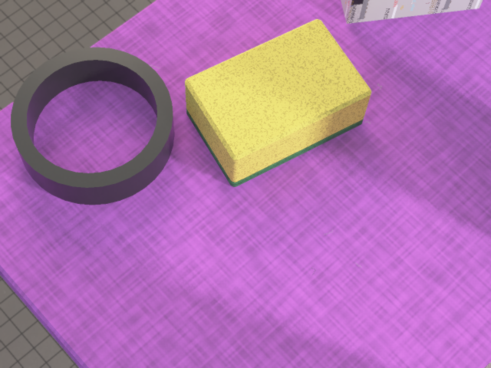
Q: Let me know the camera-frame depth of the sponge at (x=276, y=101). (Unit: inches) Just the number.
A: 20.8
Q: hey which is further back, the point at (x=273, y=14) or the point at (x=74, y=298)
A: point at (x=273, y=14)
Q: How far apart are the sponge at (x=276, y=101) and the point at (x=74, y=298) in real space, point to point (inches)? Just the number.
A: 6.3
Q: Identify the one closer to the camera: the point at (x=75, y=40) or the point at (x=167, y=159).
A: point at (x=167, y=159)
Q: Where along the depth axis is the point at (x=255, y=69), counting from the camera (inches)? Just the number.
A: 21.1
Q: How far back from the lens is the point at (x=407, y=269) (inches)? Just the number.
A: 20.8
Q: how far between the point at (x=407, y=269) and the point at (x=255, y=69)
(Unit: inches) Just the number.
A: 5.7
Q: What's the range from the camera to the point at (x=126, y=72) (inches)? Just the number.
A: 21.9
